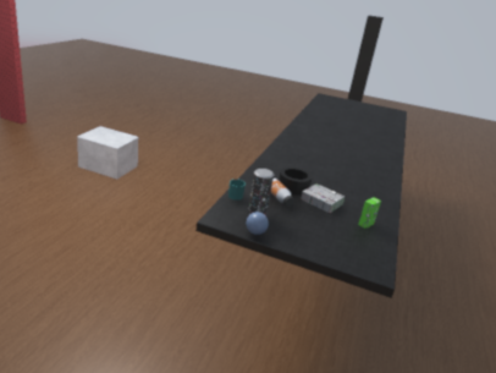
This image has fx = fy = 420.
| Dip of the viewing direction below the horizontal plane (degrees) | 27 |
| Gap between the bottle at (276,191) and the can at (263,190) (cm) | 7 |
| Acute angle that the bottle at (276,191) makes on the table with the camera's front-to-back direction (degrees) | 29 |
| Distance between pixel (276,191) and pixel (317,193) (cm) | 13 |
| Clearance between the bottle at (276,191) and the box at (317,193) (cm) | 4 |
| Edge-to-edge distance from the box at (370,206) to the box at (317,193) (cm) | 9 |
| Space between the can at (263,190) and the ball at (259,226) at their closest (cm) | 3 |
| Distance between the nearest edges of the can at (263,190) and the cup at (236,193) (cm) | 6 |
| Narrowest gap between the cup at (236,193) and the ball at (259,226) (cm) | 14 |
